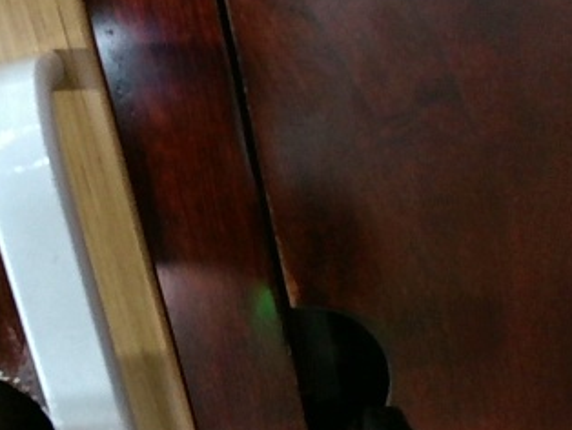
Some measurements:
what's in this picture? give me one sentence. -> it's a close-up of dark reddish-brown wood surfaces with a dark gap between them and a rounded black opening near the bottom, plus a pale wood strip and a glossy white curved piece on the left.
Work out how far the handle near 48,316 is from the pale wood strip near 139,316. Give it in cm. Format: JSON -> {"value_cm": 3.5}
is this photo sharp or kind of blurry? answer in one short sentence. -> it's kind of blurry, with soft edges and grainy detail.
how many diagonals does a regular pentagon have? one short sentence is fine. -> a regular pentagon has five diagonals.
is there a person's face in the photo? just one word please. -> no
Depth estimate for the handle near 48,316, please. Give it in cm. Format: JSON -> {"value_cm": 12.7}
